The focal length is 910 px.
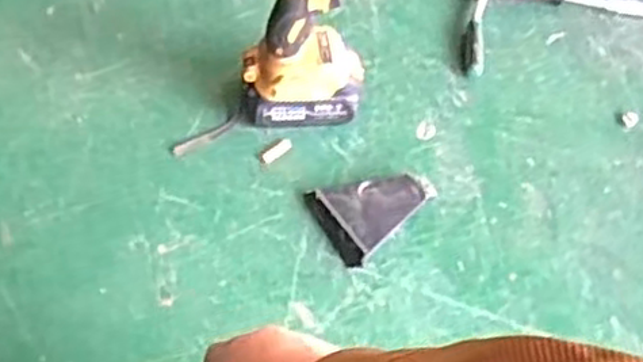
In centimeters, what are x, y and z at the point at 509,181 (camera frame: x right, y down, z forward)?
(19.4, 0.0, 95.0)

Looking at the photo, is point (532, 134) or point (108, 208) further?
point (532, 134)

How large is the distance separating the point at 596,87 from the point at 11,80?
638 mm

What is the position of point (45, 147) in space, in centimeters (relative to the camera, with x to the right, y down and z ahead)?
(-27.9, -3.4, 90.7)

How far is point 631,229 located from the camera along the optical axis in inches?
36.62

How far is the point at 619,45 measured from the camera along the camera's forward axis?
1070mm

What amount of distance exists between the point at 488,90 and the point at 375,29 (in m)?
0.14

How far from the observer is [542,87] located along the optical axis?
3.344ft

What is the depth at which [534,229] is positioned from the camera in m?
0.92

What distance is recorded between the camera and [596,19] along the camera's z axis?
3.543 feet

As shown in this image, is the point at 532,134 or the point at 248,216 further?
the point at 532,134

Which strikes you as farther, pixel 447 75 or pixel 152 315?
pixel 447 75

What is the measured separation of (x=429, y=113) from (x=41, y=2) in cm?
44.7

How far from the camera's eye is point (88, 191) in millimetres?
889

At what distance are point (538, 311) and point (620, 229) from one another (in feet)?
0.42

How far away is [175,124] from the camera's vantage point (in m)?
0.93

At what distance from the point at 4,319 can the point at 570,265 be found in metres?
0.54

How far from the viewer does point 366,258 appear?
876mm

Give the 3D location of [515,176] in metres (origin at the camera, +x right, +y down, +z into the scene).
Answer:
(0.201, -0.004, 0.954)

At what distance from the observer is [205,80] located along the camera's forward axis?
97.4 centimetres

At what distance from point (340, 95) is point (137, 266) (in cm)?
26.4
